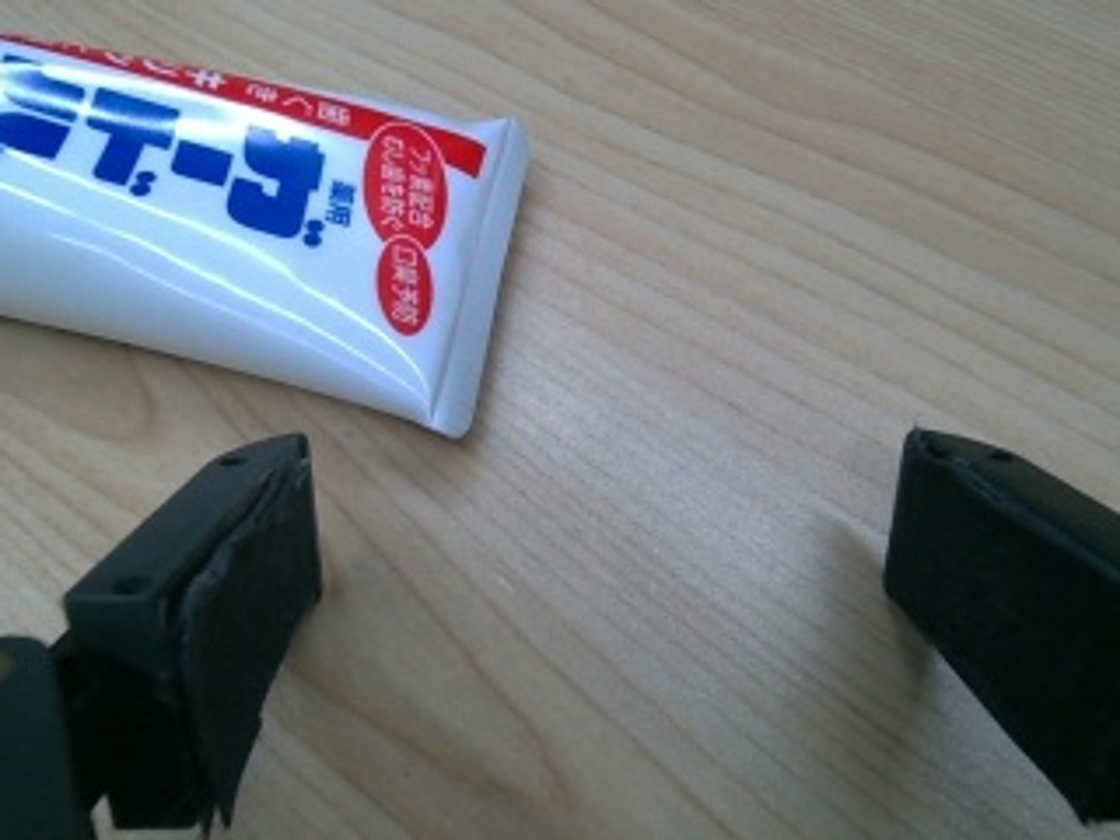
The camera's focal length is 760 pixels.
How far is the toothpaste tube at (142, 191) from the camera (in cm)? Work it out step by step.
Physical span ≈ 4.2 cm
Endpoints: (118, 336), (165, 63)
Span in the image = √((165 - 118)² + (336 - 63)²) = 277 px
Distance from the camera = focal length · physical span / span in the image = 760 · 4.2 / 277 = 11.5 cm
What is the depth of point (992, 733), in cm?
9.9
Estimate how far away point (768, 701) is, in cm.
9.9
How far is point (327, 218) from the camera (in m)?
0.11
